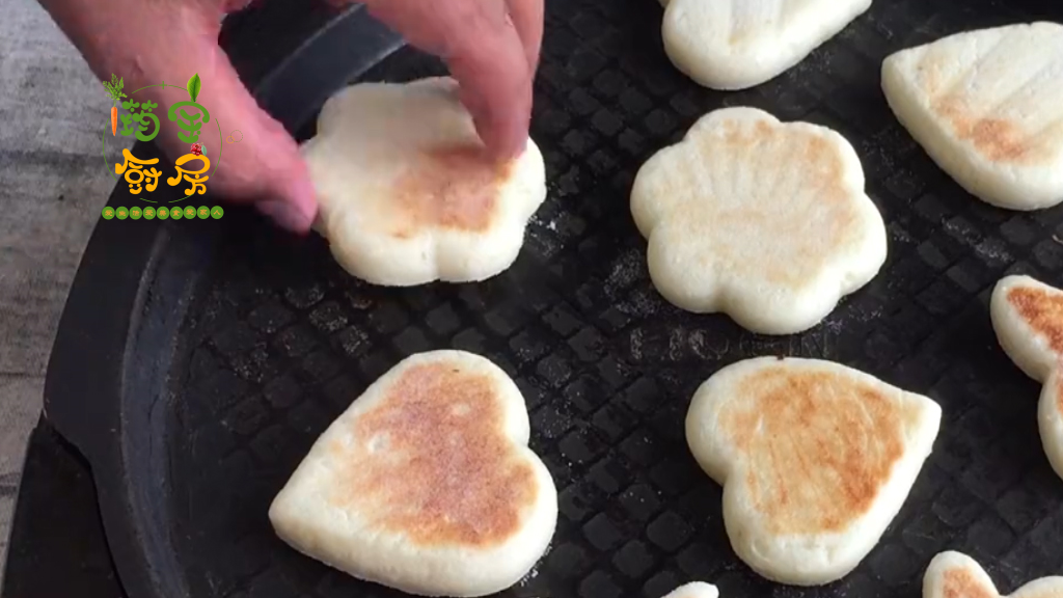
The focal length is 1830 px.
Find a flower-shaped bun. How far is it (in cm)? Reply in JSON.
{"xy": [759, 220], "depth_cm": 47.3}
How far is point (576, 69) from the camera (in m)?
0.519
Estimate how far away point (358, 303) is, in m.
0.474
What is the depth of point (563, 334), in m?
0.470
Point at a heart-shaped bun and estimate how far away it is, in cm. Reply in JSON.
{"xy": [427, 482], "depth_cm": 43.4}
